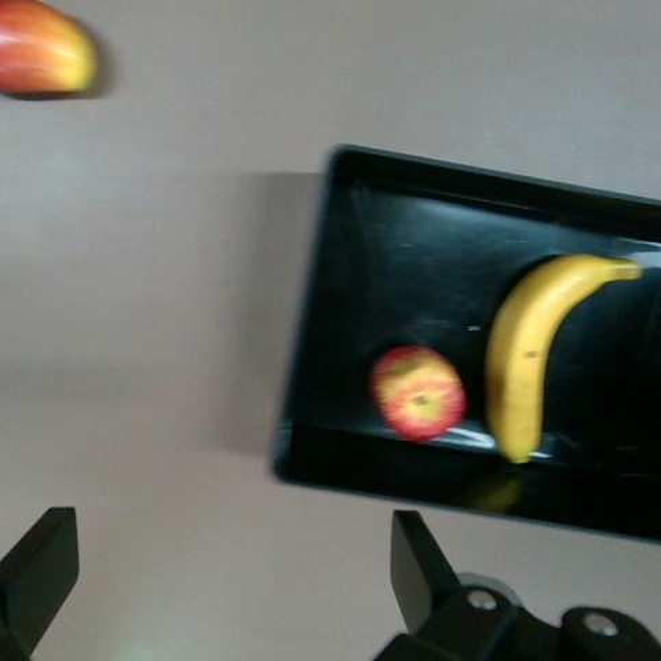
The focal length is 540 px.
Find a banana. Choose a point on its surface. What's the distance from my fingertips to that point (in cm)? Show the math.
Where the fingertips would meet: pixel (233, 538), depth ≈ 16.4 cm
Banana: pixel (536, 306), depth ≈ 41.7 cm
Forward = object depth - fingertip depth = 41.7 - 16.4 = 25.3 cm
Right of the fingertips ≈ 22.2 cm
Down from the fingertips ≈ -8.6 cm
Total distance = √(forward² + right² + down²) = √(25.3² + 22.2² + (-8.6)²) = 34.7 cm
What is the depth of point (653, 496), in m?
0.44
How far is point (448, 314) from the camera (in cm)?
46.2
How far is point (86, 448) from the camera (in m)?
0.50
